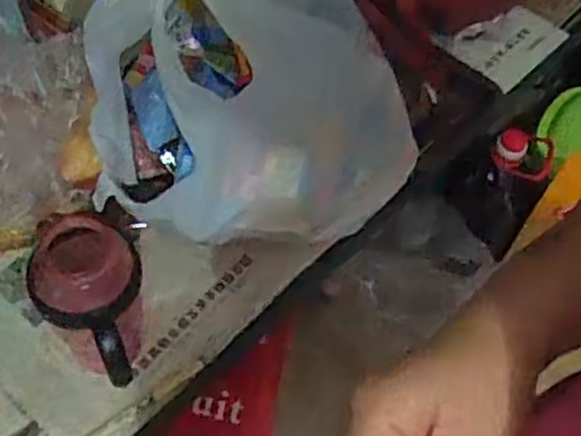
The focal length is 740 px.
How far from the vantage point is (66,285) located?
2.348ft

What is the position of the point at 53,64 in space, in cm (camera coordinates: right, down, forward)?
(-29.3, -19.0, 88.8)

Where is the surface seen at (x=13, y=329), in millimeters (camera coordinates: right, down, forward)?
(-334, 133, 882)

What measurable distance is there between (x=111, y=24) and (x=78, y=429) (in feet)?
1.472

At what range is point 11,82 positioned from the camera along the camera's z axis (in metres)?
0.900

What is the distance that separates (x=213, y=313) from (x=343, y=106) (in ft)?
0.968

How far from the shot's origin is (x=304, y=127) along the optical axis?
2.754ft

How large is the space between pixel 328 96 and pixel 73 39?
32.0cm

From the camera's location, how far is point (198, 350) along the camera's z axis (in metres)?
0.876

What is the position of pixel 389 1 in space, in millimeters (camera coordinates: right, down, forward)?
(133, -297, 1005)

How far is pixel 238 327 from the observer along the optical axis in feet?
2.954

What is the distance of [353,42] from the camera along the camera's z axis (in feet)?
2.687

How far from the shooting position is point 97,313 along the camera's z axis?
698mm

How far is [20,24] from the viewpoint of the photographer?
102.1cm

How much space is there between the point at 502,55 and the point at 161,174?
61.1cm

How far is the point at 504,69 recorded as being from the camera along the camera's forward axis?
119.1 centimetres
